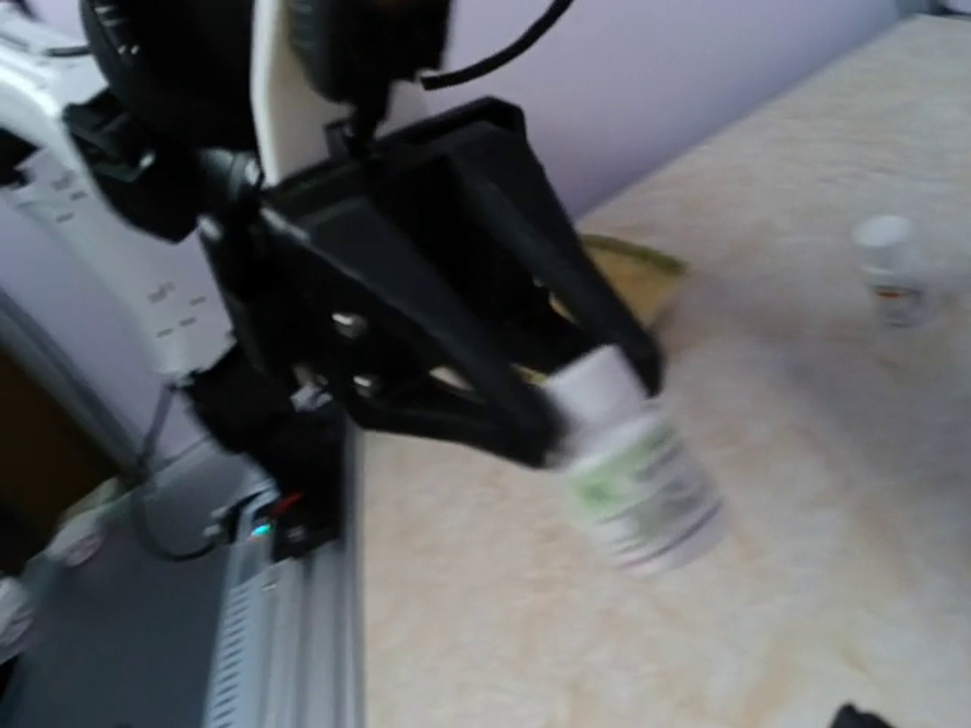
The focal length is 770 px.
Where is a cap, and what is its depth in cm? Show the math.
Pixel: (598, 390)
Endpoints: (578, 361), (613, 421)
Span in pixels = √((613 − 578)² + (421 − 361)²) = 69 px
Actual span ≈ 1.5 cm
Distance = focal length × actual span ÷ span in pixels = 770 × 1.5 ÷ 69 = 16.7 cm
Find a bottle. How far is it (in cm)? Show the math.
Pixel: (642, 496)
Endpoints: (558, 372), (684, 563)
Span in pixels = √((684 − 558)² + (563 − 372)²) = 229 px
Actual span ≈ 4.9 cm
Distance = focal length × actual span ÷ span in pixels = 770 × 4.9 ÷ 229 = 16.5 cm
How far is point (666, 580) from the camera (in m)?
0.382
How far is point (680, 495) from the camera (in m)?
0.159
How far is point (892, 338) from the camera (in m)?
0.416
